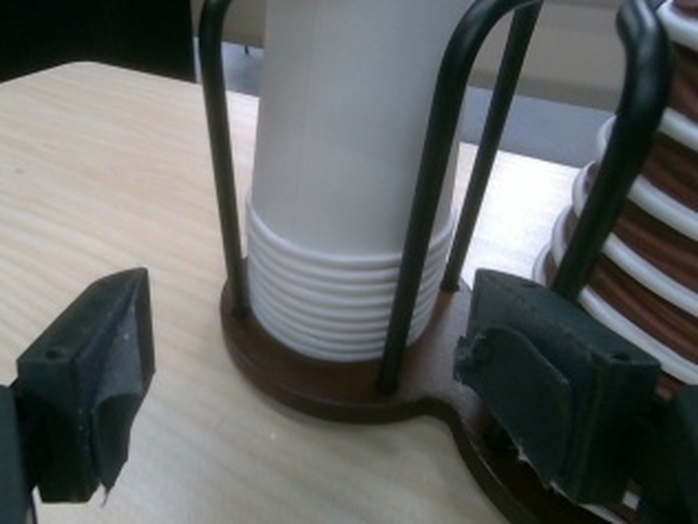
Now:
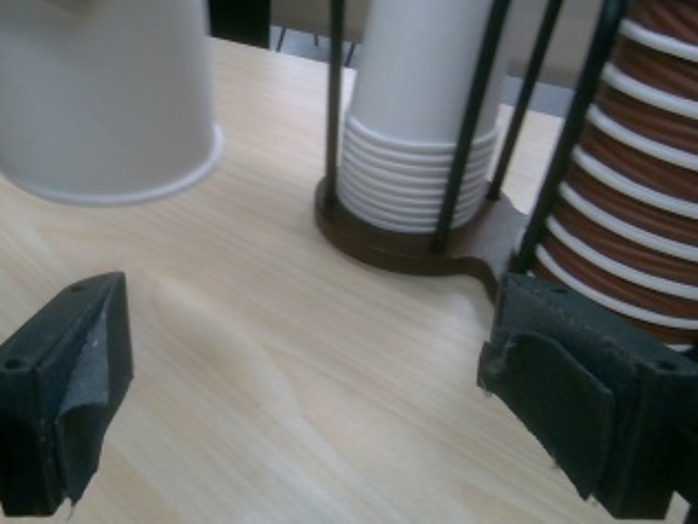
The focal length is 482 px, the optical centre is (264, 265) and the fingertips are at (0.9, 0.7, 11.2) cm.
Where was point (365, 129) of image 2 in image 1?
[273, 234]
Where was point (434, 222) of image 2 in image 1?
[379, 346]
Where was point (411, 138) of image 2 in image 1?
[338, 250]
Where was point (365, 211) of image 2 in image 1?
[285, 333]
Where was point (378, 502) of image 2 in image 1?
out of view
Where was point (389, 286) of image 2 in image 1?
[324, 447]
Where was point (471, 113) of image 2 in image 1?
[421, 214]
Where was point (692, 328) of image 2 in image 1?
out of view
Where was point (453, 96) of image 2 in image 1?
[393, 195]
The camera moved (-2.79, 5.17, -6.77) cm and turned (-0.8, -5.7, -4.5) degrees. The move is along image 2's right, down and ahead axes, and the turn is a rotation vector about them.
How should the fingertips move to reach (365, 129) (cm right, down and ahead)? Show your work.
Match in image 1: (273, 234)
Lens distortion: small
Without the rotation = (273, 234) rotated by (0.8, 5.7, 4.5) degrees = (324, 230)
Parallax in y = 230 - 129 = 101 px
Pixels from centre = 230 - 265 = -35 px
Depth = (focal length × move down - pixels from centre × move ahead) / parallax = (482 × 5.17 - (-35) × (-6.77)) / 101 = (2491.94 - 236.95) / 101 = 2254.99 / 101 = 22.3 cm
Right of the camera = (x - centre x) × depth / focal length = (365 - 264) × 22.3 / 482 = 4.7 cm
Down from the camera = (y - centre y) × depth / focal length = (129 - 265) × 22.3 / 482 = -6.3 cm
Offset = (right, down, depth) - fingertips = (4.7, -6.3, 22.3) - (0.9, 0.7, 11.2) = (3.8, -7.0, 11.1) cm
Between the fingers? no
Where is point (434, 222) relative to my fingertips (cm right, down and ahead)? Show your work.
Match in image 1: (379, 346)
Lens distortion: small
Without the rotation = (379, 346) rotated by (0.8, 5.7, 4.5) degrees = (424, 352)
Parallax in y = 352 - 222 = 130 px
Pixels from centre = 352 - 265 = 87 px
Depth = (focal length × move down - pixels from centre × move ahead) / parallax = (482 × 5.17 - 87 × (-6.77)) / 130 = (2491.94 - (-588.99)) / 130 = 3080.93 / 130 = 23.7 cm
Right of the camera = (x - centre x) × depth / focal length = (434 - 264) × 23.7 / 482 = 8.4 cm
Down from the camera = (y - centre y) × depth / focal length = (222 - 265) × 23.7 / 482 = -2.1 cm
Offset = (right, down, depth) - fingertips = (8.4, -2.1, 23.7) - (0.9, 0.7, 11.2) = (7.5, -2.8, 12.5) cm
Between the fingers? no
